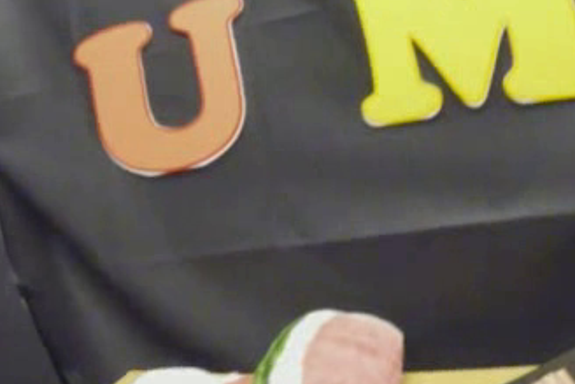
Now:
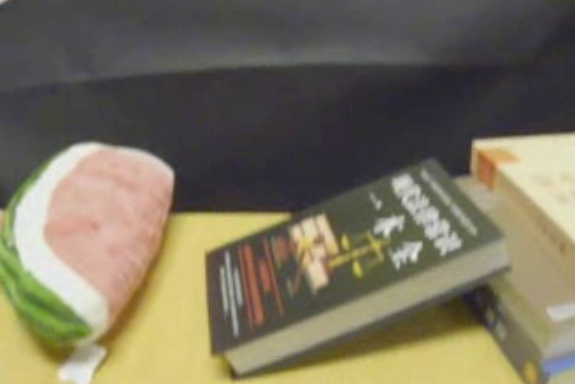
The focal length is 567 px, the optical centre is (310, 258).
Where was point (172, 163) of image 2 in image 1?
[400, 325]
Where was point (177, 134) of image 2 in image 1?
[401, 296]
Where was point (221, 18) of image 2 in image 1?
[430, 176]
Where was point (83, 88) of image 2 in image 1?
[299, 252]
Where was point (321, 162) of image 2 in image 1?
[545, 314]
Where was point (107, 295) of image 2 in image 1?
out of view
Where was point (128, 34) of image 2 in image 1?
[345, 194]
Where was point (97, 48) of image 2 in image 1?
[315, 208]
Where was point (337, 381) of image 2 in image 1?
out of view
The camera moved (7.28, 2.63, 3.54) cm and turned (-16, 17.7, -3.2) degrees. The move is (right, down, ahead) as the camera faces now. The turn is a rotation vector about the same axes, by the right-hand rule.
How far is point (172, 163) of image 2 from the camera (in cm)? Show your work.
Match in image 1: (400, 325)
Lens distortion: too large to triangulate
Depth ≈ 81.0 cm
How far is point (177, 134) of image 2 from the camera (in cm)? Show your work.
Match in image 1: (401, 296)
Lens distortion: too large to triangulate
Depth ≈ 78.4 cm
